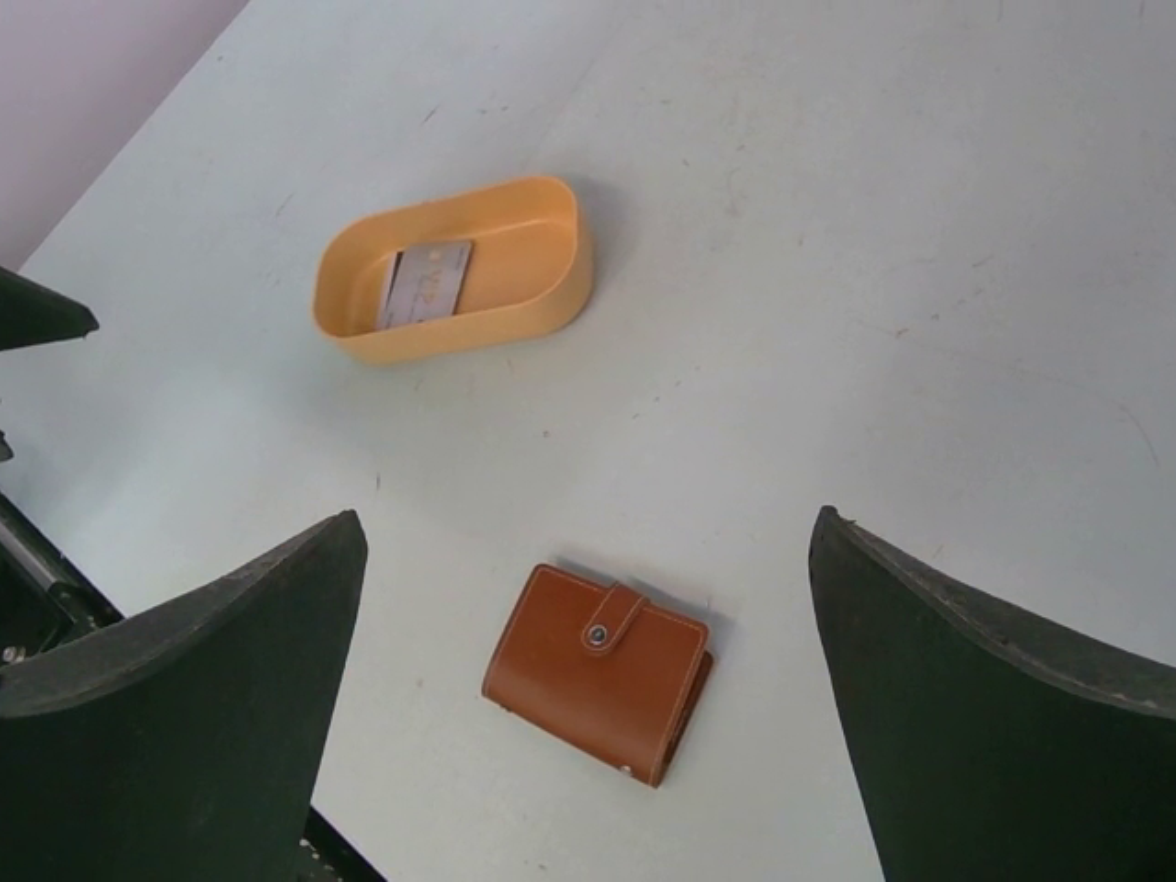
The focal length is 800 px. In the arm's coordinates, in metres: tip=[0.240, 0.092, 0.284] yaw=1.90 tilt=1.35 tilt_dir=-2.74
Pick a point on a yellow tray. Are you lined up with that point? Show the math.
Yellow tray: pixel (519, 219)
Spot straight below the gripper: (756, 708)
Offset right in the image ≈ -0.134 m
Offset up in the image ≈ 0.326 m
Image right, in the arm's axes = (cos(yaw), sin(yaw)) = (cos(1.90), sin(1.90)) = (-0.323, 0.946)
Image up, in the arm's axes = (-sin(yaw), cos(yaw)) = (-0.946, -0.323)
Move = offset right × image right + offset up × image up = -0.134 × (-0.323, 0.946) + 0.326 × (-0.946, -0.323) = (-0.265, -0.232) m
Target = tip + move = (0.240, 0.092) + (-0.265, -0.232) = (-0.025, -0.140) m
Length of the move = √((-0.265)² + (-0.232)²) = 0.352 m
Lined up (within 0.02 m)? 0.352 ≥ 0.02, so no
